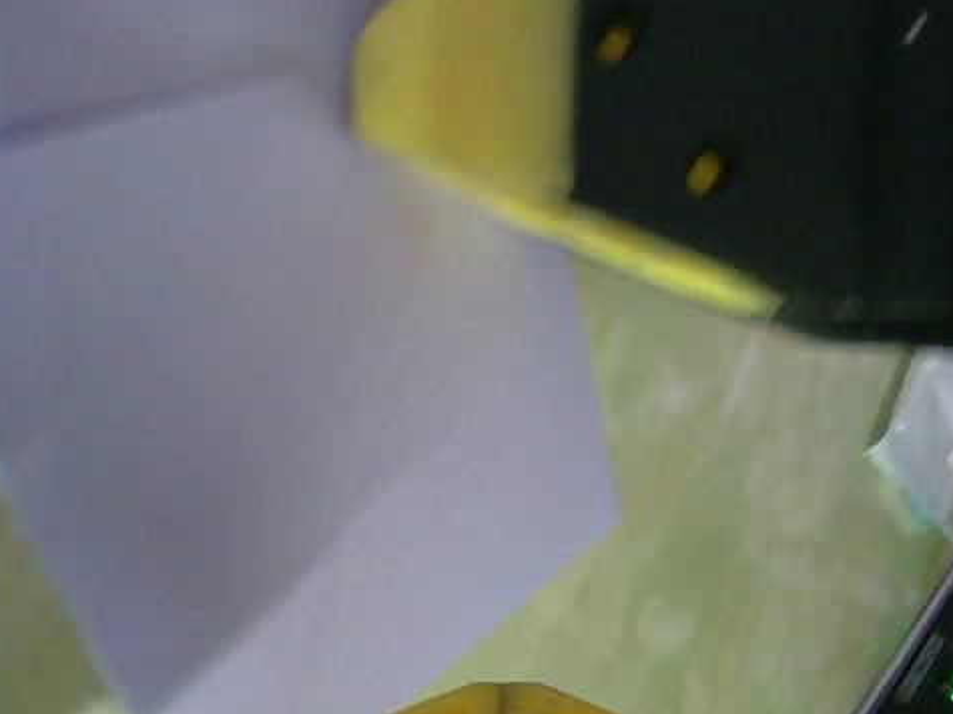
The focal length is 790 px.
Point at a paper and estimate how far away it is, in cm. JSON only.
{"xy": [273, 390], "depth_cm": 10.9}
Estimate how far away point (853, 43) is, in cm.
8.0
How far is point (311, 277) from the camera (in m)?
0.111
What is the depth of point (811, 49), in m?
0.081
